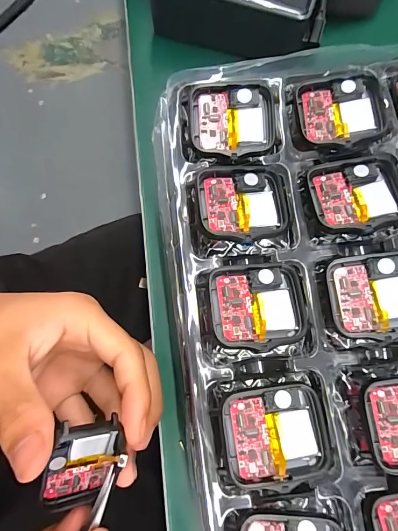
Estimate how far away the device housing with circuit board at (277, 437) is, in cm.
14.2
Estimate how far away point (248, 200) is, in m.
0.161
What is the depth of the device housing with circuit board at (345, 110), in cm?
17.4
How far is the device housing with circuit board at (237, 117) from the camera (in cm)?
17.5
